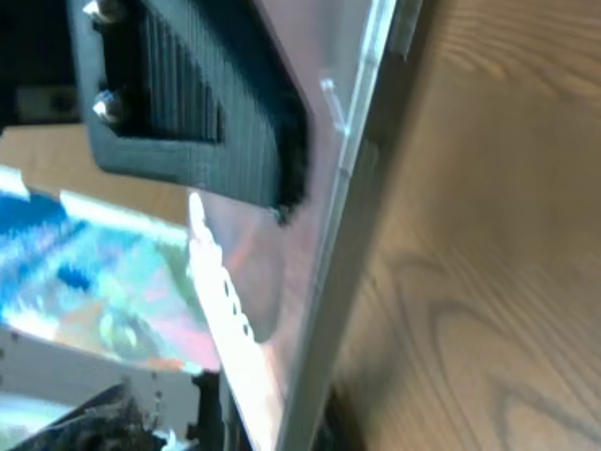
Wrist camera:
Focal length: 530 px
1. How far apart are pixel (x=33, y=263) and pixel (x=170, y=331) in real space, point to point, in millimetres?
around 278 millimetres
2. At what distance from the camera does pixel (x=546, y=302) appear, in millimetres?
around 355 millimetres
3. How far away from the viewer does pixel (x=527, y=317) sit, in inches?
around 14.5 inches
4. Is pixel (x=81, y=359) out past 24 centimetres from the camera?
yep
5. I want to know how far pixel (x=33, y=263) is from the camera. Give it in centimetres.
around 99.2 centimetres
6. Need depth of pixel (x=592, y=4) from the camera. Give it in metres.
around 0.409 metres
